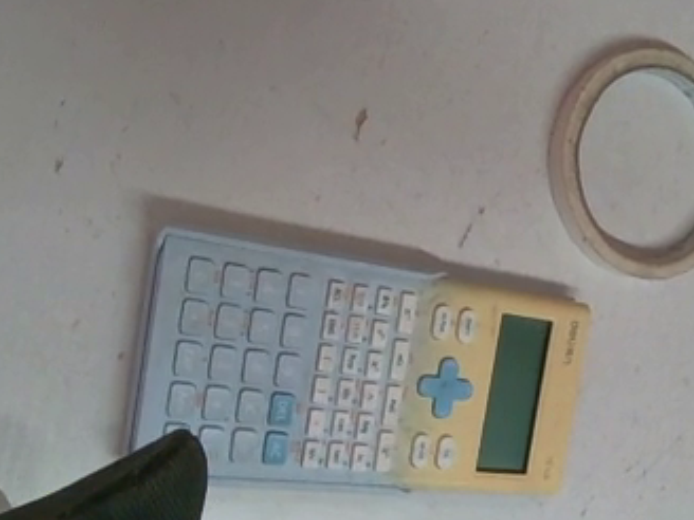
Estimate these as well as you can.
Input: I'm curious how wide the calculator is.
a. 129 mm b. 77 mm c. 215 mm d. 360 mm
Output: b
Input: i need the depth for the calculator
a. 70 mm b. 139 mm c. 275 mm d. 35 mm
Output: c
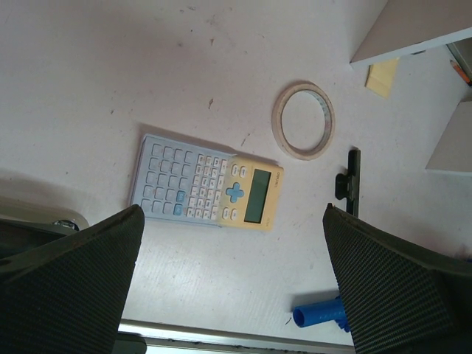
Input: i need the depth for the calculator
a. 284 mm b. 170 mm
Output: a
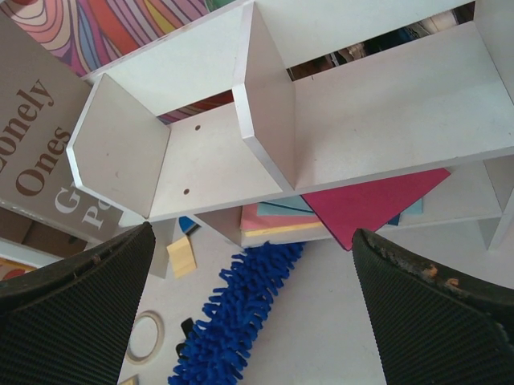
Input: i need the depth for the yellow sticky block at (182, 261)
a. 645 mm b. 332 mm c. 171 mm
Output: a
